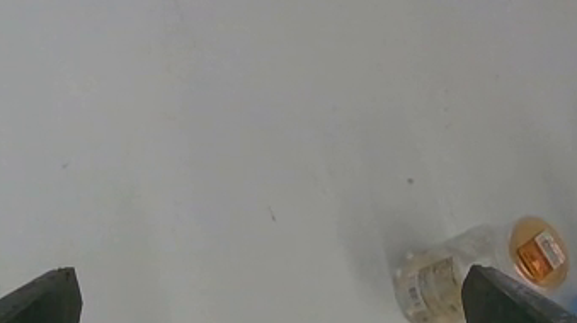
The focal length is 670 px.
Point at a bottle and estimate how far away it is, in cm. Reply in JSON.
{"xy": [526, 247], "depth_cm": 32.9}
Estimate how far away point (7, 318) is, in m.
0.11
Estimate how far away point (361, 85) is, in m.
0.45
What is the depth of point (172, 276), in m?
0.35
